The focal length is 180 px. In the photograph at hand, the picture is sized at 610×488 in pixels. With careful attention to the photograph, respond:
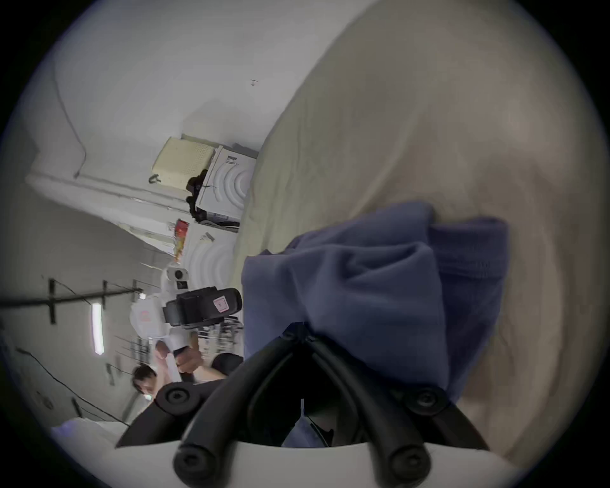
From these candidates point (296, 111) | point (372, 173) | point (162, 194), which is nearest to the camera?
point (372, 173)

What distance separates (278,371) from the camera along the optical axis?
0.208ft

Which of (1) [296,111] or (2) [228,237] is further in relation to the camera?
(2) [228,237]

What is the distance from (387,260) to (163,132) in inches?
78.63

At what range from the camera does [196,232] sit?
3.461 feet

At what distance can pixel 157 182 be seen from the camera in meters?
1.178

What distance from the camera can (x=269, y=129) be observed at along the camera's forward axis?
117.3 cm

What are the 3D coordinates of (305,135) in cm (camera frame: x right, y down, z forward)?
(0.1, -20.2, 29.5)

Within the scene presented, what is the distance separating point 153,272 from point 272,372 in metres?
5.951

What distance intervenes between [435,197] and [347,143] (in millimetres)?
120

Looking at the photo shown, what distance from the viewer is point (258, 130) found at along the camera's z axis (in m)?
1.192

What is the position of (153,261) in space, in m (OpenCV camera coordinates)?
(-4.419, 0.502, 4.049)

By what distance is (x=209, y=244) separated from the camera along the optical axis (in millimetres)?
1080

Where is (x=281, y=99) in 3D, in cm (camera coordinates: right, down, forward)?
(-15.0, -92.7, 90.6)

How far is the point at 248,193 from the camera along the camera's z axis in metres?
1.073

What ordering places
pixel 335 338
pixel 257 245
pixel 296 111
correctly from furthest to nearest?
pixel 296 111 → pixel 257 245 → pixel 335 338

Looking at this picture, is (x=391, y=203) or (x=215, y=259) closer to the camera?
(x=391, y=203)

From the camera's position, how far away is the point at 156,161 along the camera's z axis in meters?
1.021

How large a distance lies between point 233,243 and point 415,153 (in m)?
1.197

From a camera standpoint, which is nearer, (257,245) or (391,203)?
(391,203)

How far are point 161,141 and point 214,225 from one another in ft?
3.866

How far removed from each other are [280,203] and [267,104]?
1072 millimetres

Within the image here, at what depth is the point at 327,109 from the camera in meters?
0.236
